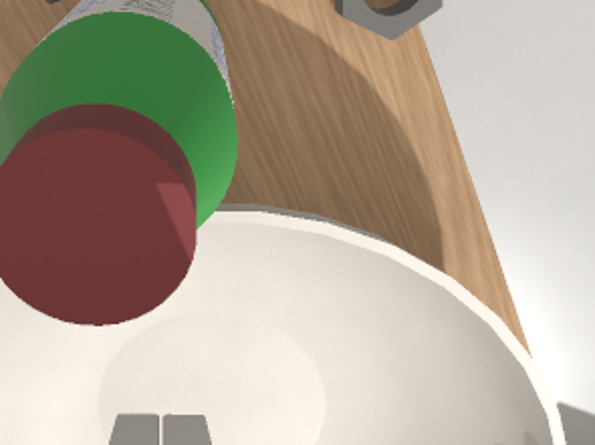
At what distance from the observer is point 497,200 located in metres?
0.255

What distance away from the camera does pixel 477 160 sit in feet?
0.815

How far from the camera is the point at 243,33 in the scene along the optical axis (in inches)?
8.78

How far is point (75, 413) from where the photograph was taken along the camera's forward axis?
0.858ft

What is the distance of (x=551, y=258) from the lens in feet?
0.870

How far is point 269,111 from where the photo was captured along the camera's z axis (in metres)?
0.233

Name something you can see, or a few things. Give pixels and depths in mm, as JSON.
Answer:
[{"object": "bottle", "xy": [109, 168], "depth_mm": 101}, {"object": "bowl", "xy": [303, 425], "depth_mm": 275}]

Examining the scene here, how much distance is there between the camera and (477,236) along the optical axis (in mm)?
258

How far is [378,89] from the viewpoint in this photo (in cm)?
23.5
